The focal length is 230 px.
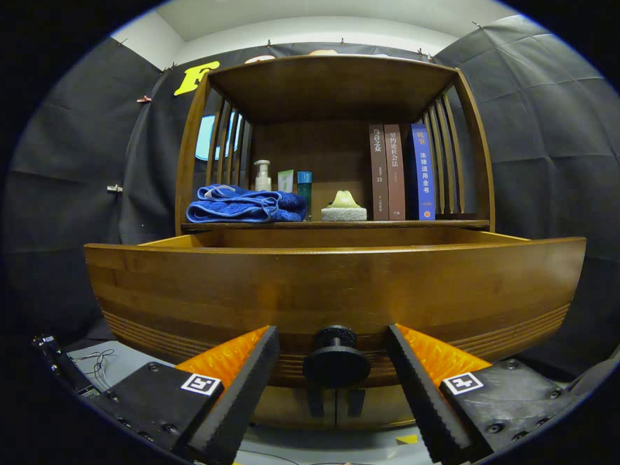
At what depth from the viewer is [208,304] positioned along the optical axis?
137 millimetres

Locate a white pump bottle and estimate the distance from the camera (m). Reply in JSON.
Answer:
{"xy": [262, 176], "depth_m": 0.588}

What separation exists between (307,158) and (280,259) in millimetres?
608

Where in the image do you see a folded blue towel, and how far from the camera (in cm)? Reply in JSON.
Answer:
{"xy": [243, 205], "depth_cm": 34.9}

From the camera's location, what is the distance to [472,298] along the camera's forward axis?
0.122 metres

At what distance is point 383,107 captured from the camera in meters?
0.539

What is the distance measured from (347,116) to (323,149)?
0.143m

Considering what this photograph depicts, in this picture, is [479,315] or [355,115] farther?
[355,115]

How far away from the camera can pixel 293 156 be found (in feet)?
2.212

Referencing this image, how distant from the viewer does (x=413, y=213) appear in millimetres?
508

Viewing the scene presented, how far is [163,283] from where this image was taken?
14.0 centimetres

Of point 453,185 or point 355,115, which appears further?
point 355,115

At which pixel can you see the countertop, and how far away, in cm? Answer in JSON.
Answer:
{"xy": [443, 223], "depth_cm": 31.4}

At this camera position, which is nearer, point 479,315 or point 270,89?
point 479,315

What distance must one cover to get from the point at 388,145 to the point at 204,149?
2.904 ft

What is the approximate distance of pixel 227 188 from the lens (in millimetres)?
395

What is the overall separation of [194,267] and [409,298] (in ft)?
0.451

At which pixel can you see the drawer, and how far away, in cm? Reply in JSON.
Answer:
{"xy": [331, 291], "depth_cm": 12.9}

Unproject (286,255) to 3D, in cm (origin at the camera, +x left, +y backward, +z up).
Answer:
(1.3, -12.8, -1.5)

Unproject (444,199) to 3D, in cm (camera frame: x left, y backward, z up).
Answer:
(-32.6, -49.1, 9.5)

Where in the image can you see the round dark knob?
[336, 359]

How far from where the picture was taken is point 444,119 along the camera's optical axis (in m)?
0.444

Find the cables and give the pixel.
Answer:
[99,359]
